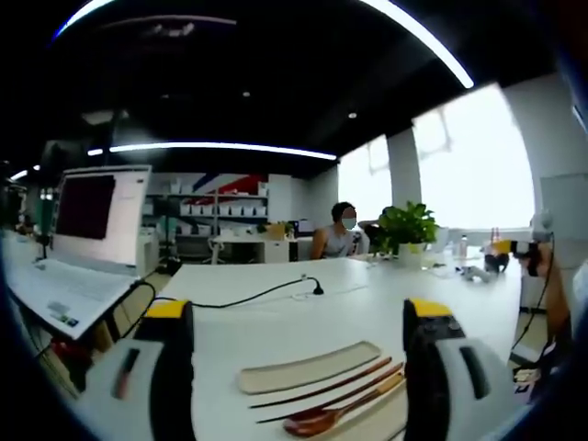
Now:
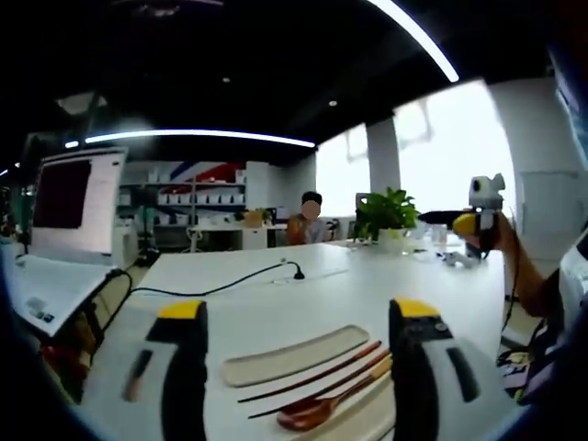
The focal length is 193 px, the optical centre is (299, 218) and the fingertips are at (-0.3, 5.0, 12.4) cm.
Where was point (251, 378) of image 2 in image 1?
[263, 386]
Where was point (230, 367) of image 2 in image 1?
[245, 376]
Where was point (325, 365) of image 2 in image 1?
[334, 379]
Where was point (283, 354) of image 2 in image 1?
[296, 366]
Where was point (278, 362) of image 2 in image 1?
[291, 374]
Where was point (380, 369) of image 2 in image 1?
[388, 384]
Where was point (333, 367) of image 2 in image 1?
[342, 381]
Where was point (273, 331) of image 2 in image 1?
[289, 344]
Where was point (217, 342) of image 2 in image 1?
[233, 352]
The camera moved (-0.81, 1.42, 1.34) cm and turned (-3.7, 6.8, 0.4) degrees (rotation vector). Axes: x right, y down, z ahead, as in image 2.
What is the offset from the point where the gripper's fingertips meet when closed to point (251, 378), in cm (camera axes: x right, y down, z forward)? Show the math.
Match in image 1: (263, 386)
Lens distortion: too large to triangulate
Depth ≈ 18.3 cm
Right of the camera ≈ -6.4 cm
Down from the camera ≈ 21.2 cm
From the fingertips = (right, down, depth) - fingertips = (-6.4, 21.2, 18.3) - (-0.3, 5.0, 12.4) = (-6.1, 16.2, 5.9) cm
Is that point where the fingertips would close? no
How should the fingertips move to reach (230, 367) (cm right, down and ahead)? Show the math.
Match in image 1: (245, 376)
Lens distortion: too large to triangulate
Depth ≈ 19.7 cm
Right of the camera ≈ -9.8 cm
Down from the camera ≈ 21.2 cm
From the fingertips = (right, down, depth) - fingertips = (-9.8, 21.2, 19.7) - (-0.3, 5.0, 12.4) = (-9.5, 16.2, 7.3) cm
Is that point where the fingertips would close? no
